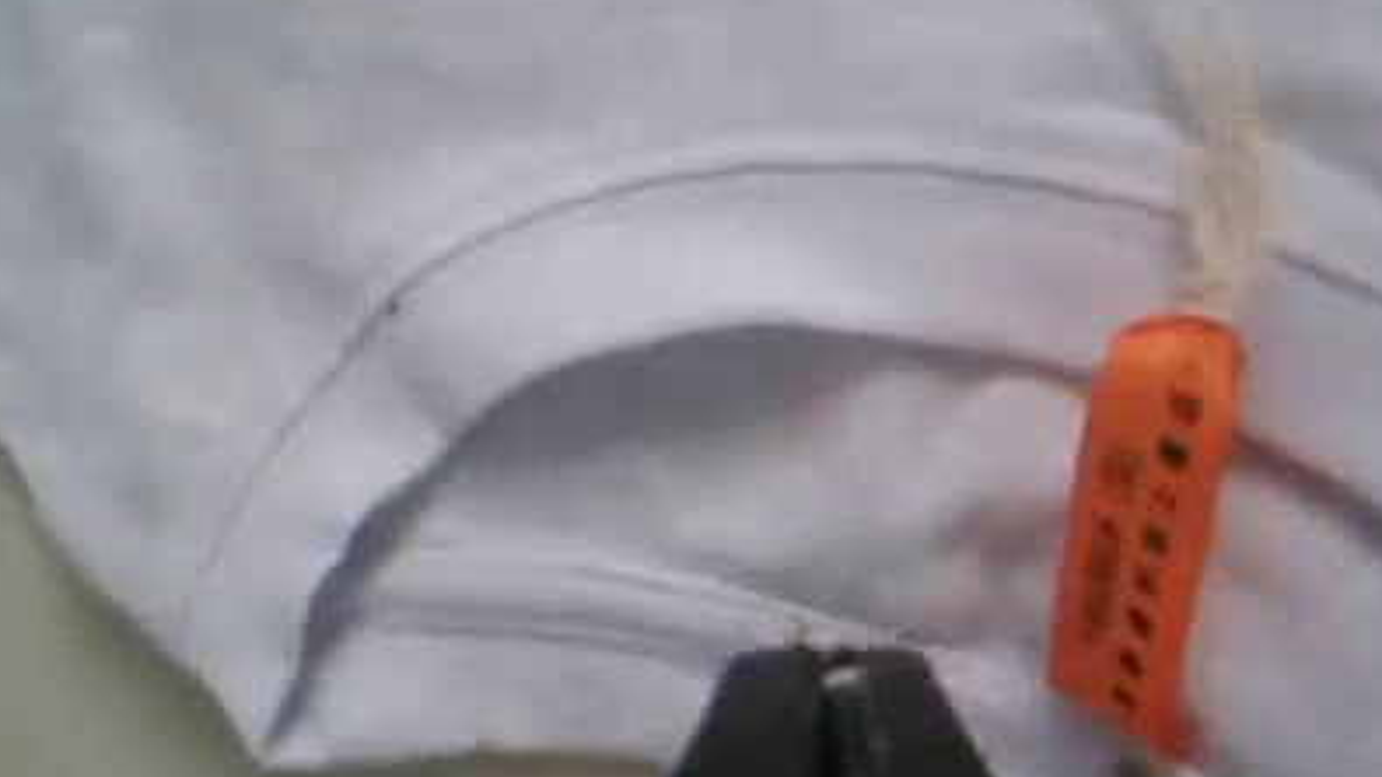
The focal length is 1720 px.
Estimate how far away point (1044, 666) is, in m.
0.188
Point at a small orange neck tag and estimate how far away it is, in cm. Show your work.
Position in the image: (1166, 397)
Edge pixels: (1068, 519), (1213, 540)
Size in the image = √((1213 − 1068)² + (540 − 519)²) = 147 px
Physical size ≈ 1.4 cm
Depth = focal length × physical size / size in the image = 1720 × 1.4 / 147 = 16.4 cm
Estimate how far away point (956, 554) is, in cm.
18.9
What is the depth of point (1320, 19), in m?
0.167
